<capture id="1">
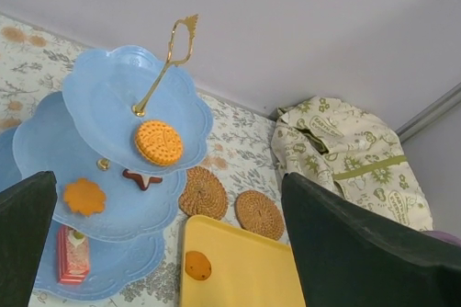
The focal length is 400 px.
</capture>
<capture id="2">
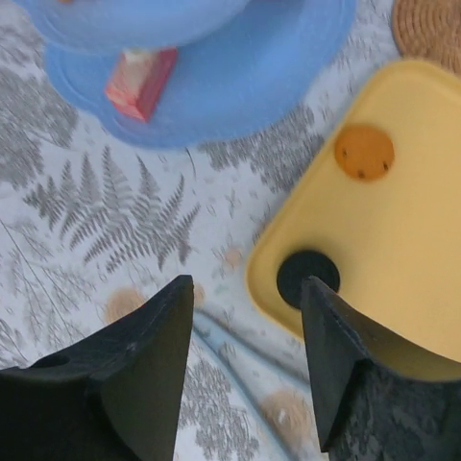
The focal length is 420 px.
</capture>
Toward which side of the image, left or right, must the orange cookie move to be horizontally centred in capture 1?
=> Right
